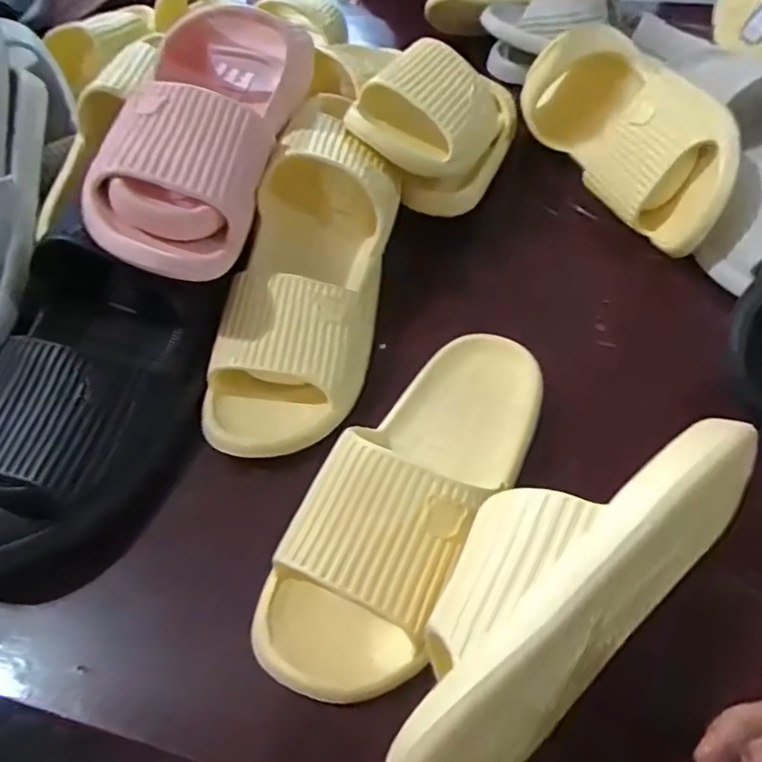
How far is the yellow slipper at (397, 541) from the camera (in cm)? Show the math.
Edges: (487, 333), (309, 699)
Actual size parallel to the image plane ≈ 23.4 cm
Size in the image = sqrt((487 - 309)^2 + (699 - 333)^2) = 407 px
Focal length ≈ 590 px
Depth = focal length * actual size / size in the image = 590 * 23.4 / 407 = 33.9 cm
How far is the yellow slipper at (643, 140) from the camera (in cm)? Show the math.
Edges: (533, 62), (726, 206)
Actual size parallel to the image plane ≈ 21.2 cm
Size in the image = sqrt((726 - 533)^2 + (206 - 62)^2) = 241 px
Depth = focal length * actual size / size in the image = 590 * 21.2 / 241 = 51.9 cm
